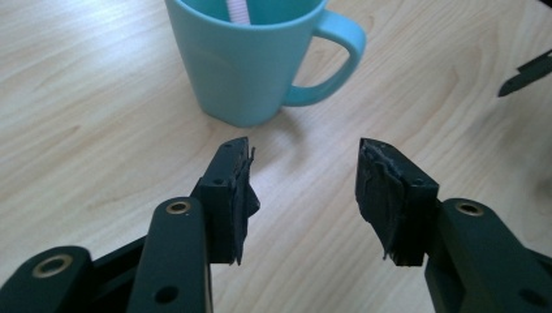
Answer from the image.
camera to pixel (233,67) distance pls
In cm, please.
I'd estimate 15.5 centimetres.
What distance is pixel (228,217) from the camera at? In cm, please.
It's 7.8 centimetres away.
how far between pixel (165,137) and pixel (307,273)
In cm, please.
About 13.6 centimetres apart.
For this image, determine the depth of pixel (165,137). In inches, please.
Close to 8.1 inches.
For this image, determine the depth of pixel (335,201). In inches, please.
The depth is 8.0 inches.
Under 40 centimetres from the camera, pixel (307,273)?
Yes
